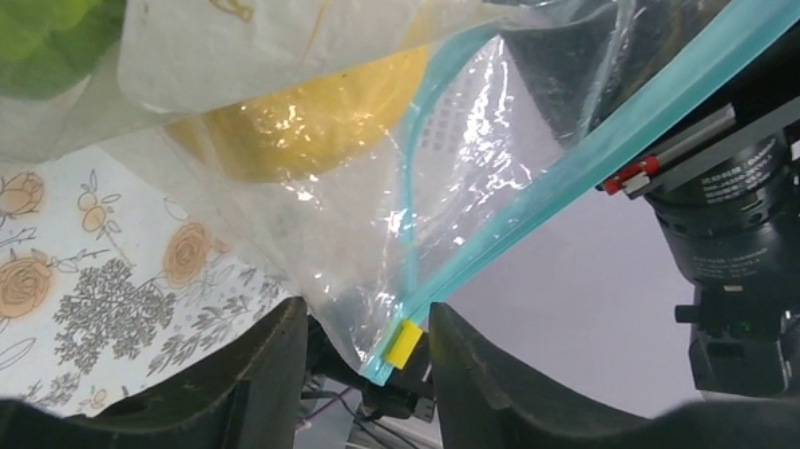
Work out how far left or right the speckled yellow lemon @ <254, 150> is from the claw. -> left by 2.6 centimeters
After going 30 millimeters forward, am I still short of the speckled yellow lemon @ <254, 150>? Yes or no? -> no
